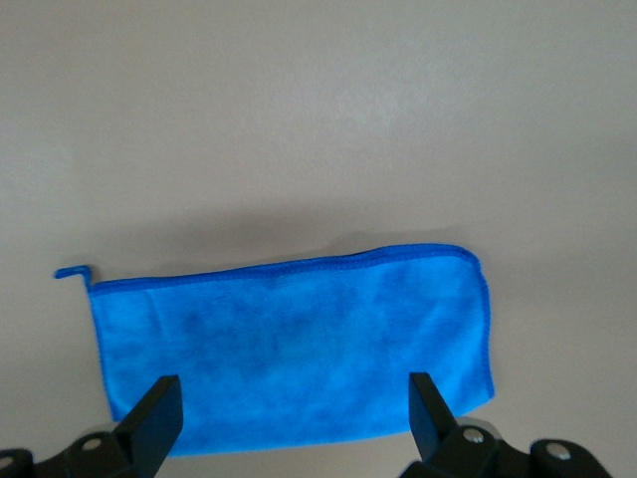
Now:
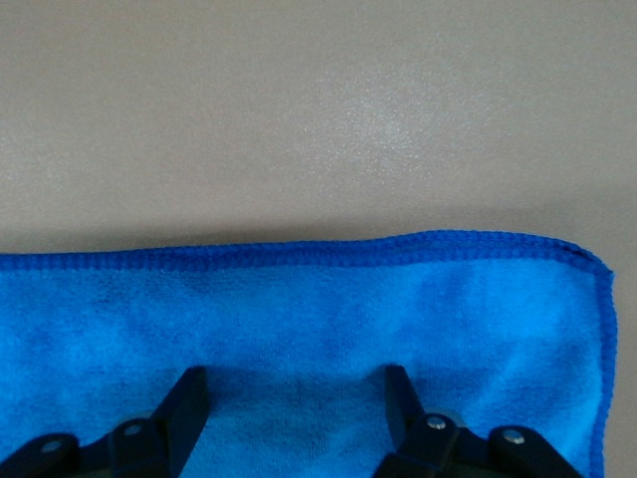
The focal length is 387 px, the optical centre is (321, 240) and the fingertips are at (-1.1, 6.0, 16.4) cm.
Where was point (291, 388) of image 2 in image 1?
[321, 333]
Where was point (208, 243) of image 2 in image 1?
[272, 262]
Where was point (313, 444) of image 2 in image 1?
[335, 361]
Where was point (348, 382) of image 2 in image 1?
[351, 327]
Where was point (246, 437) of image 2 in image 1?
[300, 360]
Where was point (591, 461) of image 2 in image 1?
[483, 358]
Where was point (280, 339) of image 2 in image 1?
[313, 308]
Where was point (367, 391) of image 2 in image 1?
[361, 331]
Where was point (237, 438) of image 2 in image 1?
[295, 361]
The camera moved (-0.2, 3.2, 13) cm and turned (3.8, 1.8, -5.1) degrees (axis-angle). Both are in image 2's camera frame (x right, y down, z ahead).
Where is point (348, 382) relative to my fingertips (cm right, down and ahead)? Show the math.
In image 1: (351, 327)
Lens distortion: small, but the shift is too small to rely on once the turn is undone
Depth by eye ≈ 14.7 cm
Right of the camera = (x - centre x) * depth / focal length = (348 - 321) * 14.7 / 387 = 1.0 cm
Down from the camera = (y - centre y) * depth / focal length = (382 - 240) * 14.7 / 387 = 5.4 cm
From the fingertips = (right, down, depth) - fingertips = (1.0, 5.4, 14.7) - (-1.1, 6.0, 16.4) = (2.1, -0.6, -1.7) cm
Between the fingers? maybe
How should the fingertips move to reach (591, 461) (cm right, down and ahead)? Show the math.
In image 1: (483, 358)
Lens distortion: small
Corrected for the turn = (483, 358) rotated by (-3.8, -1.8, 5.1) degrees = (460, 399)
Shift in x = 460 - 591 = -131 px
Pixels from centre = 460 - 321 = 139 px
Depth = (focal length * move right - pixels from centre * move ahead) / shift = (387 * (-0.2) - 139 * 13) / (-131) = (-77.4 - 1807) / (-131) = -1884.4 / (-131) = 14.4 cm
Right of the camera ≈ 10.2 cm
Down from the camera ≈ 8.3 cm
From the fingertips = (right, down, depth) - fingertips = (10.2, 8.3, 14.4) - (-1.1, 6.0, 16.4) = (11.3, 2.3, -2.0) cm
Between the fingers? no
